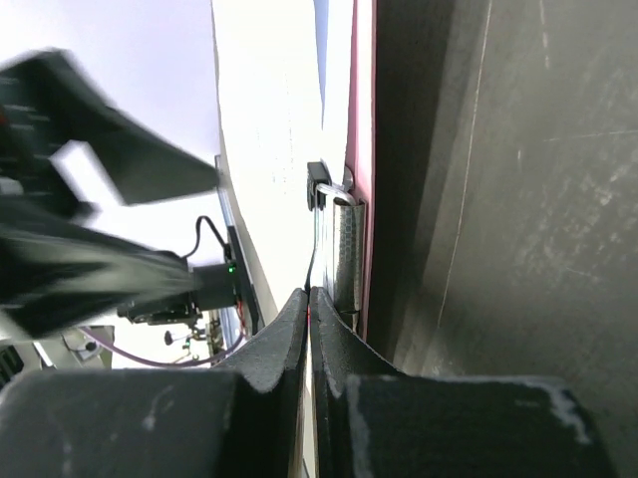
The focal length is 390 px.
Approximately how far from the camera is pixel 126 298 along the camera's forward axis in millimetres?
185

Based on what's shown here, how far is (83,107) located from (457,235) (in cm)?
22.8

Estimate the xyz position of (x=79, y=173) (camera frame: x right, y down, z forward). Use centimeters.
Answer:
(-42.8, -12.3, 69.1)

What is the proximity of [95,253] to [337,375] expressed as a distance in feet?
0.46

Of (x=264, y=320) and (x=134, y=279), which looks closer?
(x=134, y=279)

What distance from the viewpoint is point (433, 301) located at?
0.12 metres

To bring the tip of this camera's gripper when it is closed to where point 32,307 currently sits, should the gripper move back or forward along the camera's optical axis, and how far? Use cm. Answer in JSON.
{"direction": "forward", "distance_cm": 3.2}

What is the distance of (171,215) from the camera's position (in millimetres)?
803

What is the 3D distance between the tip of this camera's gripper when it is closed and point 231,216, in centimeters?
50.9

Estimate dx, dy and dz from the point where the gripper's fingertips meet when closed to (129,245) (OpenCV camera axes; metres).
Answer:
(-0.081, -0.019, 0.025)

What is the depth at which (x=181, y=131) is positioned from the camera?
2.286 feet

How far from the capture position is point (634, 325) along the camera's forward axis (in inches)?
2.41

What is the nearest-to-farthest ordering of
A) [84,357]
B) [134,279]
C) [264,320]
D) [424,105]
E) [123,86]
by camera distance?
[424,105] → [134,279] → [264,320] → [123,86] → [84,357]

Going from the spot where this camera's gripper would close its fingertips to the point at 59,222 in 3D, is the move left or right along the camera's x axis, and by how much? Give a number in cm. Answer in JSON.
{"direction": "left", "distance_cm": 10.7}

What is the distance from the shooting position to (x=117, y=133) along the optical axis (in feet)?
0.77

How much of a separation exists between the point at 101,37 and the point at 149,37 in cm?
6.7

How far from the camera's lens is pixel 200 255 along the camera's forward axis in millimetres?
854

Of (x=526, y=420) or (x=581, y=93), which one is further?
(x=581, y=93)

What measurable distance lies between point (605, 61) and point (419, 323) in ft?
0.28

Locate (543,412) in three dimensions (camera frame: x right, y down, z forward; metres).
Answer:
(0.019, 0.014, 0.032)

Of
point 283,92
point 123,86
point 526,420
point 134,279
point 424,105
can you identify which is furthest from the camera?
point 123,86

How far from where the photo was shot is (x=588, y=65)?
63 millimetres

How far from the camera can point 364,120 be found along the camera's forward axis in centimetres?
10.9

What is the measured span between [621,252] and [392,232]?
7.5 cm

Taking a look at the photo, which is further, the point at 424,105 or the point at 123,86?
the point at 123,86

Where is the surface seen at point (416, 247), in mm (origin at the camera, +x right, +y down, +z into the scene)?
(30, 2, 120)
